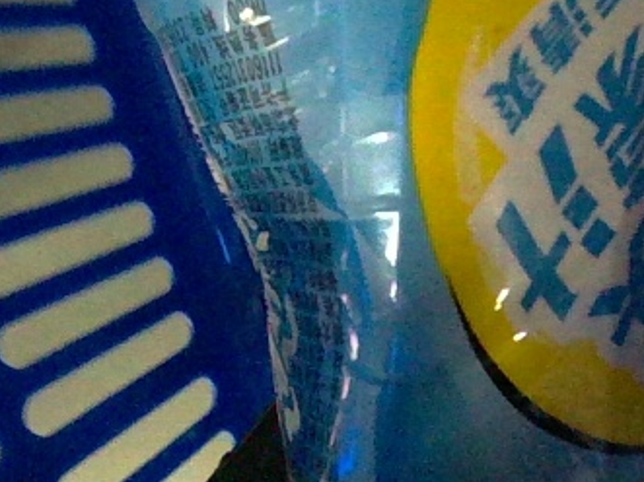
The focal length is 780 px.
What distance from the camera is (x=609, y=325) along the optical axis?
0.06 metres

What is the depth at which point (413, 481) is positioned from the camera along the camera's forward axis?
61mm

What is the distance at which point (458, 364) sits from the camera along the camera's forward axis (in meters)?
0.06

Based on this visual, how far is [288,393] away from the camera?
7.0 centimetres

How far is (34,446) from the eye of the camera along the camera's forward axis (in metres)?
0.14

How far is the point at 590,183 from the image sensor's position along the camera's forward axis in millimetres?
59

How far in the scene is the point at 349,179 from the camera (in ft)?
0.20

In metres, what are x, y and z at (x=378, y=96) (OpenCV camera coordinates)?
(0.004, -0.011, 0.060)

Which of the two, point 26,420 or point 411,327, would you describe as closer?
point 411,327

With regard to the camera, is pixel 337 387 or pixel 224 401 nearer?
pixel 337 387

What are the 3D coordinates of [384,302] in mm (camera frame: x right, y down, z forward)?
(5, 5, 61)

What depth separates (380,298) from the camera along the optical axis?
0.202ft

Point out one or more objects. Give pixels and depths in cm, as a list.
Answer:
- drink [318,150]: 6.2 cm

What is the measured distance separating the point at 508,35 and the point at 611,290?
0.86 inches

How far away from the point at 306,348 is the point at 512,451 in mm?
19

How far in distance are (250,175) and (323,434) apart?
2.3 centimetres

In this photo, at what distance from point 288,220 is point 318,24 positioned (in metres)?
0.02
